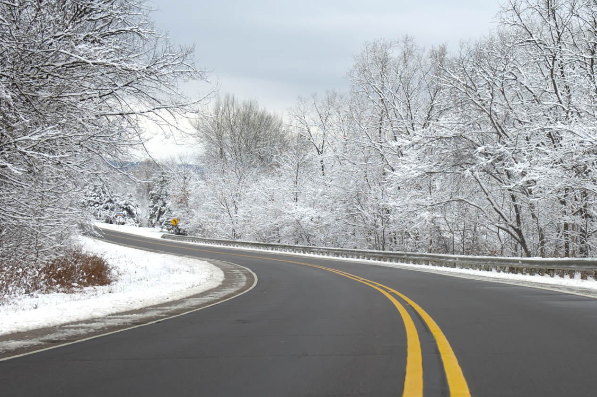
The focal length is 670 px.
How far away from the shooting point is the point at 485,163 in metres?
27.5

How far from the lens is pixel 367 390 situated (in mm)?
4758

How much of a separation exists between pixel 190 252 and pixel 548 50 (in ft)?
87.0

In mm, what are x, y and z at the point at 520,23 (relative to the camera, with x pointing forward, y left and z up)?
(27019, -9394, 7395)

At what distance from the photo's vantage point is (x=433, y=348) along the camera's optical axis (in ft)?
21.6

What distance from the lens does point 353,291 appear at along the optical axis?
15.8m

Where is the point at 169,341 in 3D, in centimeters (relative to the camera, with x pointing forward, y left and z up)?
(797, 143, -164)

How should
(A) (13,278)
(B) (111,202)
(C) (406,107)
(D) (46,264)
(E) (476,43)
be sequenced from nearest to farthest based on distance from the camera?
(A) (13,278) → (D) (46,264) → (E) (476,43) → (C) (406,107) → (B) (111,202)

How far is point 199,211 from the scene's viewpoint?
6798 cm

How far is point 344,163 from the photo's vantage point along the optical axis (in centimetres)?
4810

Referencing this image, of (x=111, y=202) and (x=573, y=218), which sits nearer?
(x=573, y=218)

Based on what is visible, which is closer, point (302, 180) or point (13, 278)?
point (13, 278)

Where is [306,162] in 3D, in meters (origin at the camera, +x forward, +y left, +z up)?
(54.60, -0.91, 2.97)

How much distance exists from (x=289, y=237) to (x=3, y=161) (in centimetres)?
4468

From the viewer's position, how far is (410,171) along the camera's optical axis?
30.6m

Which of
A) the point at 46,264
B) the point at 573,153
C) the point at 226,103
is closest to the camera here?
the point at 46,264

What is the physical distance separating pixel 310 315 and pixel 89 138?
768 centimetres

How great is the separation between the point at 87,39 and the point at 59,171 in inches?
121

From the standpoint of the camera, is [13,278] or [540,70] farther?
[540,70]

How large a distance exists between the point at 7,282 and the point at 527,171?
19.4m

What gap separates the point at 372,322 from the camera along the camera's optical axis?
356 inches

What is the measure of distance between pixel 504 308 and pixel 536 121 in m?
17.5

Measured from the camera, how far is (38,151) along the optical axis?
1449 centimetres
